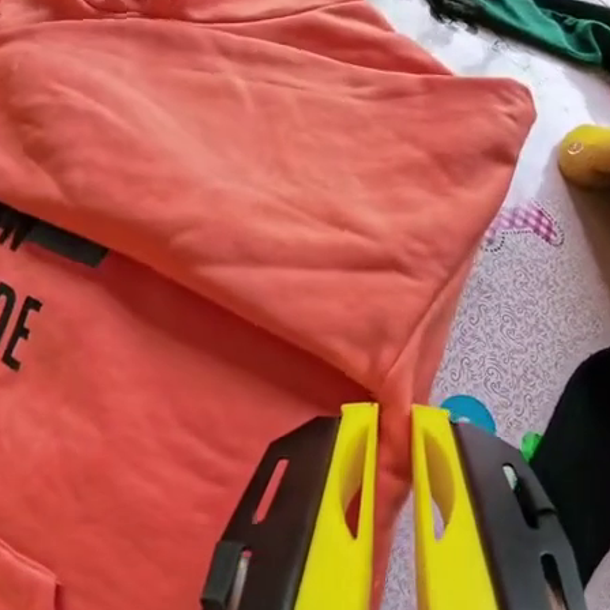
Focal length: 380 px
> I'd like the distance from the camera to point (407,586). In m, please.
0.146m
> Camera-to-point (379,255) range? In m, please.
0.173m
> Please estimate how far point (379,255) lies from point (116,356). In m, please.
0.127m
